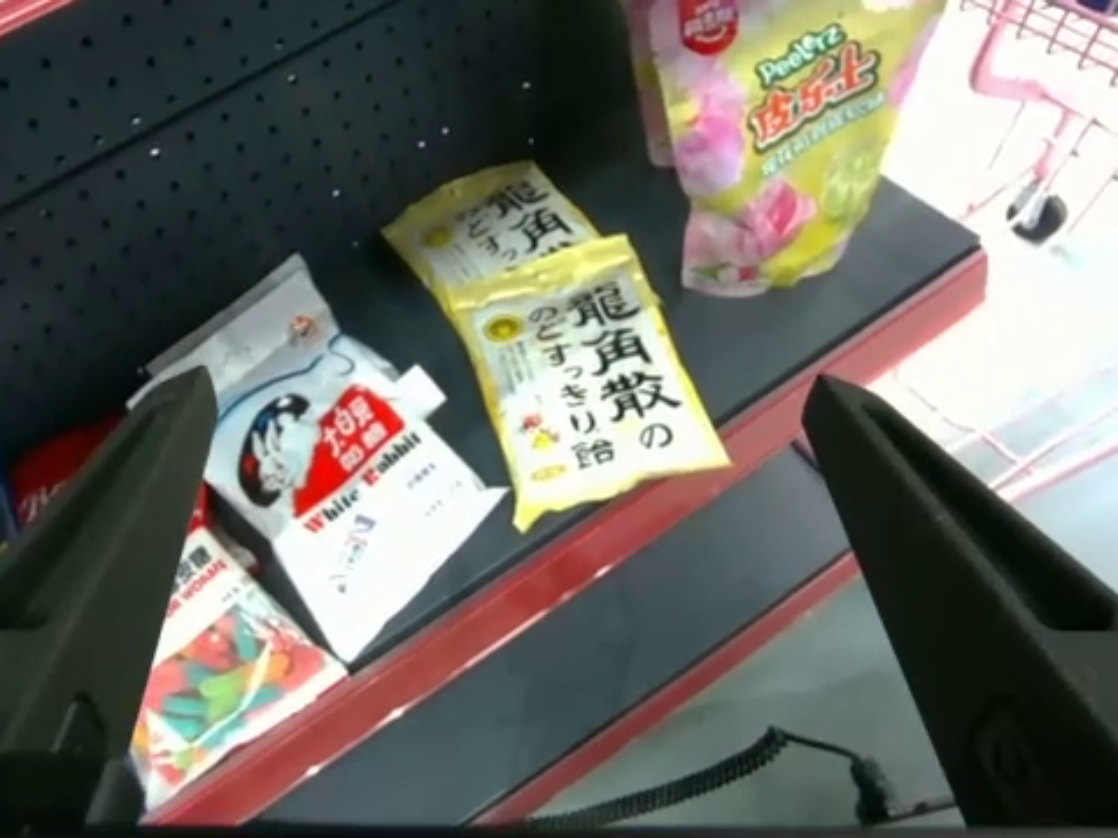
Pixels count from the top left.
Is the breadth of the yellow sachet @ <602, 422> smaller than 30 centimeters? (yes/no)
yes
